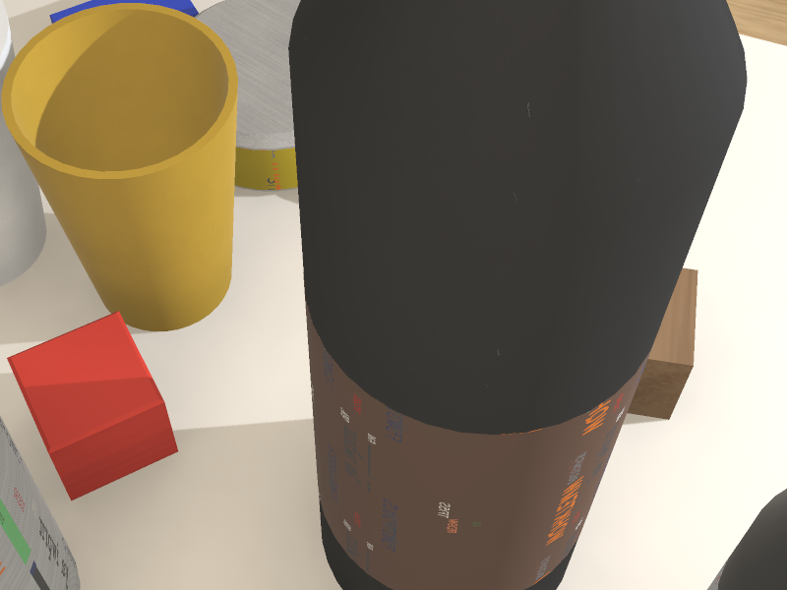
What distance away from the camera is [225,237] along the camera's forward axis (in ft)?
1.481

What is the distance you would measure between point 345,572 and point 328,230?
18.5cm

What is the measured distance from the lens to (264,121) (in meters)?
0.489

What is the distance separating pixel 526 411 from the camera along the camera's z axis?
276mm

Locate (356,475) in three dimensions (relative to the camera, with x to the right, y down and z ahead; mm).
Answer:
(-10, 48, 333)

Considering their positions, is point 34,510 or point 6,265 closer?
point 34,510

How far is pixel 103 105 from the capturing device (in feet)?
1.466

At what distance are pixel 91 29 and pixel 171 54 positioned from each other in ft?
0.090

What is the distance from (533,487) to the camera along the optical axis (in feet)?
1.030

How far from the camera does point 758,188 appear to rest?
0.521m

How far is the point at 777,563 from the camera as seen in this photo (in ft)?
0.896

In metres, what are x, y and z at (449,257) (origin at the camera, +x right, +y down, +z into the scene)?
(0.010, -0.007, 0.229)

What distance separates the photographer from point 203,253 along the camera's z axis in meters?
0.440

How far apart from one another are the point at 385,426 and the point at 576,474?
0.057 meters

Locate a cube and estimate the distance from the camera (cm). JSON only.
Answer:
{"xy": [94, 404], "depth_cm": 41.5}

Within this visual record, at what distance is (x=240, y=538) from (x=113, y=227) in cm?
11.5

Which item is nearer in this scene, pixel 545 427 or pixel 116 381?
pixel 545 427

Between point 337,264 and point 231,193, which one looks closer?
point 337,264
